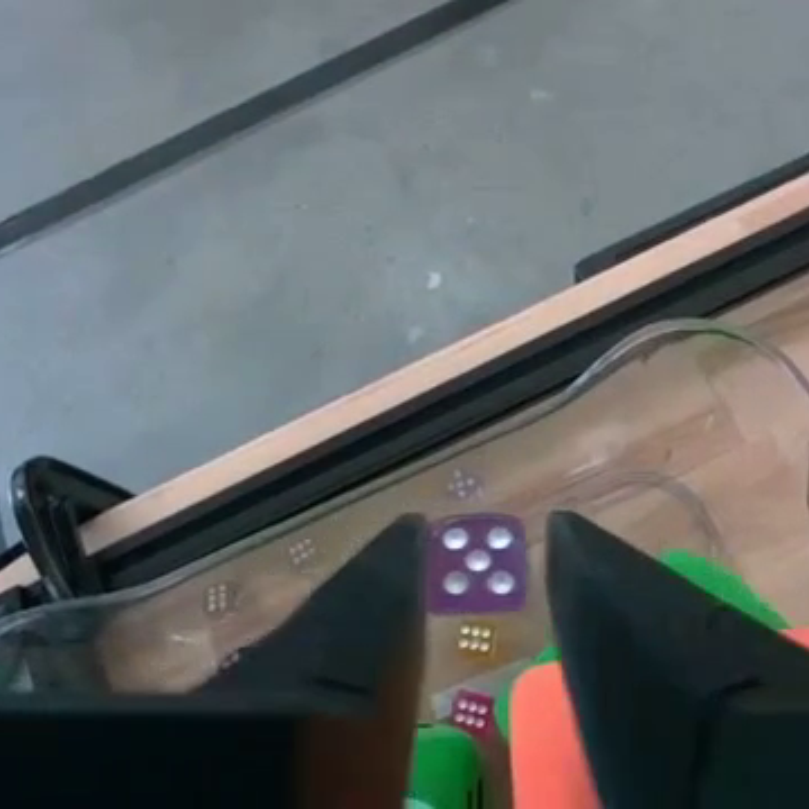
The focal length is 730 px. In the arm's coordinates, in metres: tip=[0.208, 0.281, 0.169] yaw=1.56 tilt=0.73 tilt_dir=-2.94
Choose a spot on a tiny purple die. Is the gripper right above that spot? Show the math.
Tiny purple die: at (495, 569)
Spot straight below the gripper: (491, 537)
Offset right in the picture: about 0.001 m
Offset up in the picture: about -0.006 m
Picture right, in the arm's axes = (cos(yaw), sin(yaw)) = (cos(1.56), sin(1.56)) = (0.011, 1.000)
Picture up, in the arm's axes = (-sin(yaw), cos(yaw)) = (-1.000, 0.011)
Move = offset right * picture right + offset up * picture up = 0.001 * (0.011, 1.000) + (-0.006) * (-1.000, 0.011) = (0.006, 0.001) m
Target = tip + move = (0.208, 0.281) + (0.006, 0.001) = (0.214, 0.282) m
Distance to move = sqrt(0.006^2 + 0.001^2) = 0.006 m
Lined up (within 0.02 m)? 0.006 < 0.02, so yes
